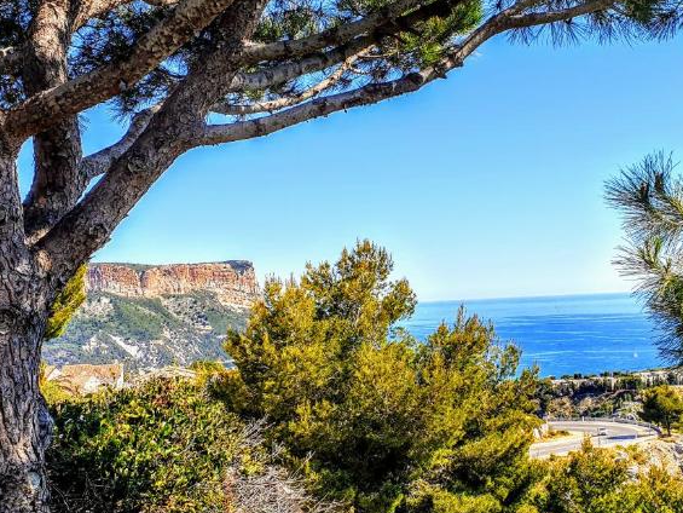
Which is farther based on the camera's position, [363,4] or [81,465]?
[363,4]

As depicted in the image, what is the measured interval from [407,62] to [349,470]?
5.81m

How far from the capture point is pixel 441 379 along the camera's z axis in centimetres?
801

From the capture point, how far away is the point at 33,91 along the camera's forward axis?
255cm

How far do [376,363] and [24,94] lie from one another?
18.5 ft

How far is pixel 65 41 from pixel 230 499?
2.42 metres

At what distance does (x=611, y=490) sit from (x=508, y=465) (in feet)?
5.85

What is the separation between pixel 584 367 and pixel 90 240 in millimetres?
74902

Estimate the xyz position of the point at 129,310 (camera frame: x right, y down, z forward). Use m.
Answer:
(-17.33, 4.51, 51.53)

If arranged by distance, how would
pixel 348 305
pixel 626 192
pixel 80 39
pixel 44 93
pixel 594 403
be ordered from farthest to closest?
pixel 594 403, pixel 348 305, pixel 80 39, pixel 626 192, pixel 44 93

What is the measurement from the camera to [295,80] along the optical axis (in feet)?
11.9

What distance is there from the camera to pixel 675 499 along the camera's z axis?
8.01 meters

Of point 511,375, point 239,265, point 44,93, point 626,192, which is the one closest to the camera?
point 44,93

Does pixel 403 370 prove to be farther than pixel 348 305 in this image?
No

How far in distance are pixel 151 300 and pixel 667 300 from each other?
194ft

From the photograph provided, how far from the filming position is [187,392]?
12.5 ft

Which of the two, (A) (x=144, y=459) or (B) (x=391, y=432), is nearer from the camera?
(A) (x=144, y=459)

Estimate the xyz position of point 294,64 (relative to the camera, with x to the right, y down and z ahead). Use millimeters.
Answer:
(-234, -1040, 3179)

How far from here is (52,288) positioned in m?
2.37

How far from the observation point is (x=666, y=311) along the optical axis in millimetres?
2999

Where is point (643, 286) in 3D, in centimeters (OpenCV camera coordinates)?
(168, 17, 300)

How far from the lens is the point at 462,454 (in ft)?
32.2

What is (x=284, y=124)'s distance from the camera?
2.88 m
